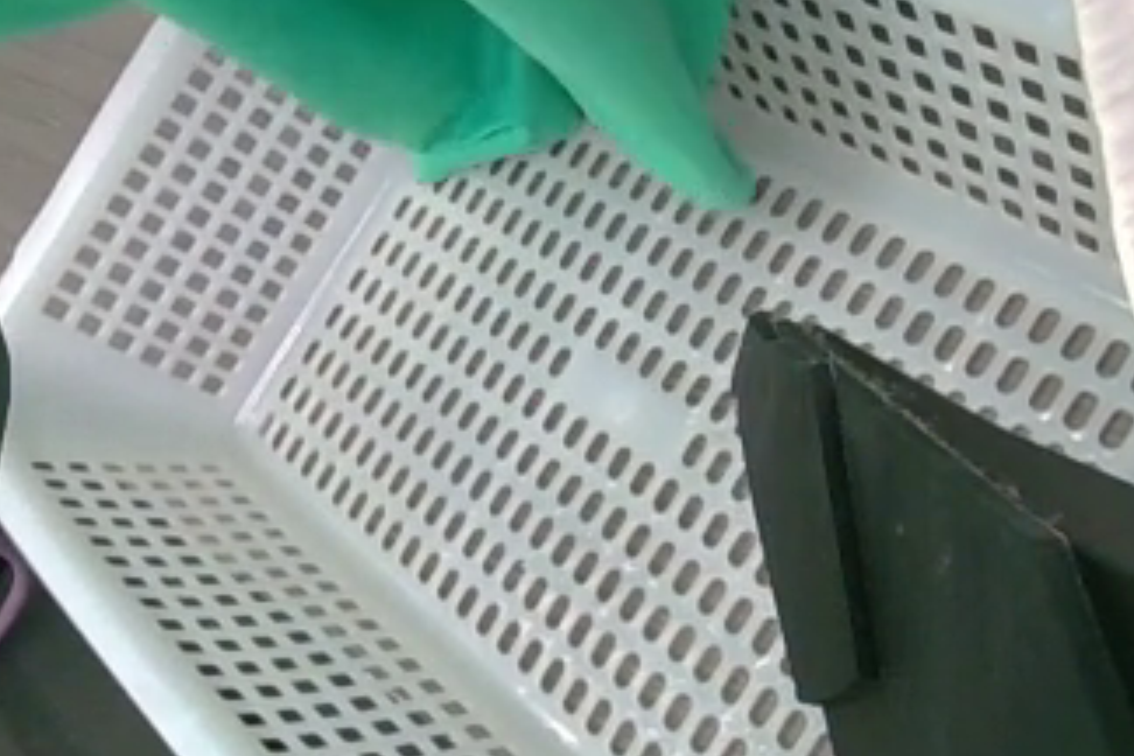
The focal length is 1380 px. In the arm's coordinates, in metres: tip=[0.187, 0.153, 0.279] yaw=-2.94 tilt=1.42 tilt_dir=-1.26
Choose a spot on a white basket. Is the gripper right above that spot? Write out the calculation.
White basket: pixel (372, 470)
Spot straight below the gripper: (980, 677)
Offset right in the image ≈ -0.183 m
Offset up in the image ≈ 0.083 m
Image right, in the arm's axes = (cos(yaw), sin(yaw)) = (cos(-2.94), sin(-2.94)) = (-0.980, -0.200)
Image up, in the arm's axes = (-sin(yaw), cos(yaw)) = (0.200, -0.980)
Move = offset right * image right + offset up * image up = -0.183 * (-0.980, -0.200) + 0.083 * (0.200, -0.980) = (0.196, -0.045) m
Target = tip + move = (0.187, 0.153) + (0.196, -0.045) = (0.383, 0.108) m
Length of the move = sqrt(0.196^2 + (-0.045)^2) = 0.201 m
Lined up (within 0.02 m)? 0.201 >= 0.02, so no
